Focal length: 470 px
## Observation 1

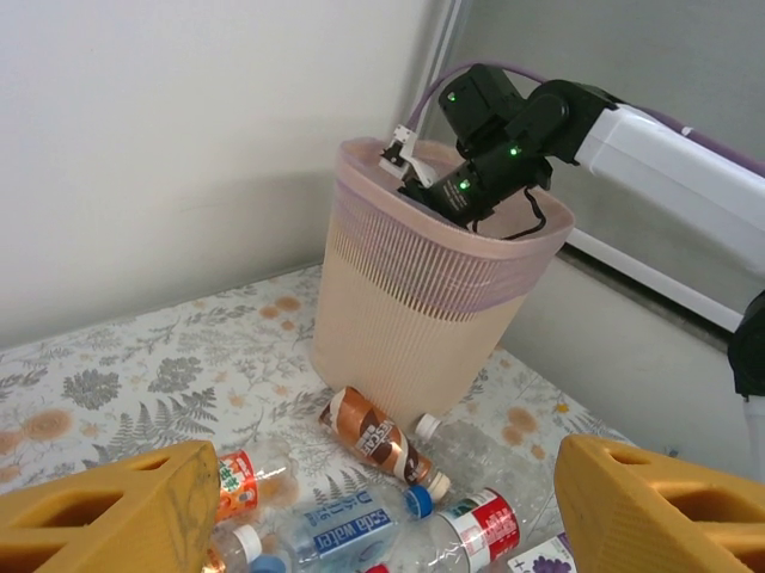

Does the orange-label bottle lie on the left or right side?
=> left
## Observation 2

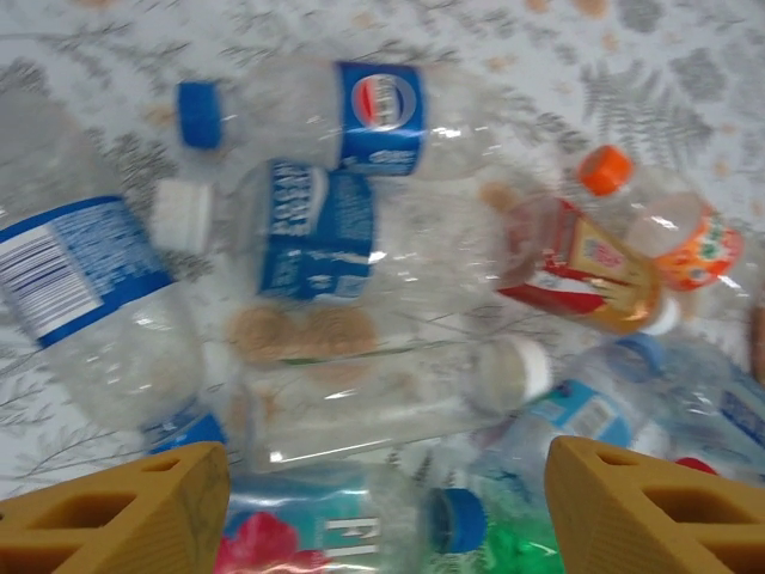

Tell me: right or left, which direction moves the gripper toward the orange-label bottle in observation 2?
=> right
